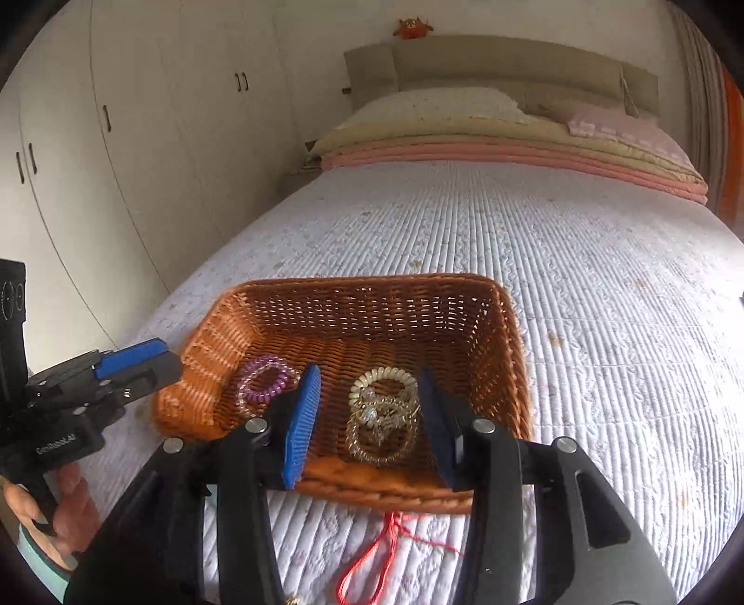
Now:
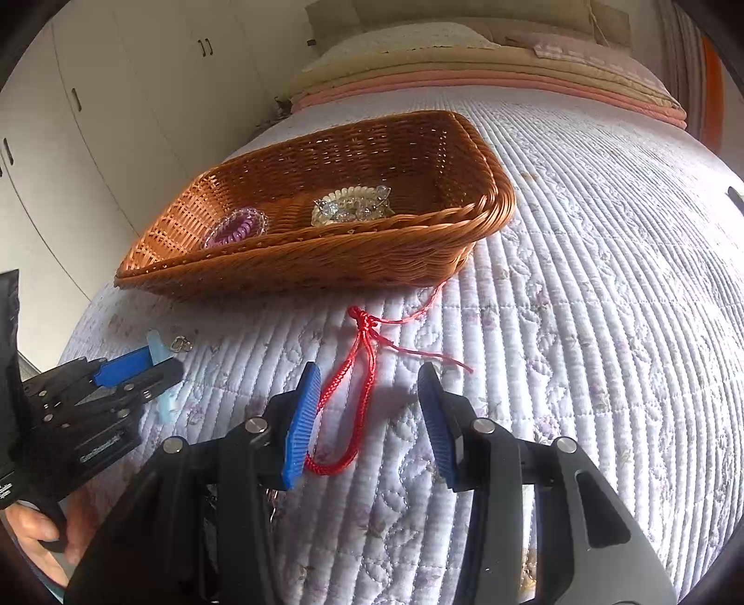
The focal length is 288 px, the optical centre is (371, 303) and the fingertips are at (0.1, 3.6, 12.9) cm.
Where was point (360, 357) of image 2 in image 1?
[384, 539]
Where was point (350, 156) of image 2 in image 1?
[387, 312]
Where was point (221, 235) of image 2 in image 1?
[255, 383]
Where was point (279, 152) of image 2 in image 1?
[314, 290]
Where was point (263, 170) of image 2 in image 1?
[296, 303]
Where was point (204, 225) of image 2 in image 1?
[235, 349]
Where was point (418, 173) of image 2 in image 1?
[450, 340]
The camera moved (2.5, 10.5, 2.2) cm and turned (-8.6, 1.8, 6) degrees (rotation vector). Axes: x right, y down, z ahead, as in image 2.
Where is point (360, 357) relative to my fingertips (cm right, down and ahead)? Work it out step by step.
In image 1: (384, 539)
Lens distortion: too large to triangulate
Depth ~ 14.5 cm
Right of the camera = (x - centre x) * depth / focal length = (360 - 371) * 14.5 / 288 = -0.6 cm
Down from the camera = (y - centre y) * depth / focal length = (357 - 303) * 14.5 / 288 = 2.7 cm
From the fingertips = (right, down, depth) - fingertips = (-0.6, 2.7, 14.5) - (0.1, 3.6, 12.9) = (-0.7, -0.9, 1.6) cm
Between the fingers? no
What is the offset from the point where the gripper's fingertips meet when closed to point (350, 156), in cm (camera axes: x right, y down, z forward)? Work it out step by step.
In image 1: (387, 312)
Lens distortion: too large to triangulate
Depth ~ 24.3 cm
Right of the camera ~ -2.0 cm
Down from the camera ~ -13.7 cm
From the fingertips = (right, down, depth) - fingertips = (-2.0, -13.7, 24.3) - (0.1, 3.6, 12.9) = (-2.1, -17.3, 11.4) cm
Between the fingers? no
